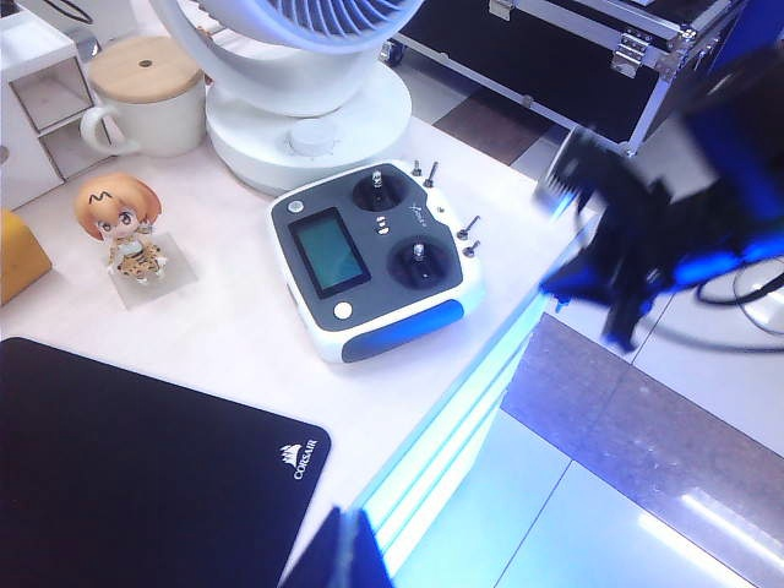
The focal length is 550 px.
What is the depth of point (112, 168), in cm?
55.8
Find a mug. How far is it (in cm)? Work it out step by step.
Pixel: (164, 128)
Endpoints: (81, 129), (205, 115)
Span in the image = √((205 - 81)² + (129 - 115)²) = 125 px
Physical span ≈ 11.2 cm
Depth = focal length × physical span / span in the image = 550 × 11.2 / 125 = 49.3 cm
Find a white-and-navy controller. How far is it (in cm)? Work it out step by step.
Pixel: (380, 263)
Endpoints: (290, 290), (460, 222)
Span in the image = √((460 - 290)² + (290 - 222)²) = 183 px
Physical span ≈ 14.9 cm
Depth = focal length × physical span / span in the image = 550 × 14.9 / 183 = 44.8 cm
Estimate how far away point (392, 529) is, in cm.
65.7
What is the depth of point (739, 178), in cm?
30.4
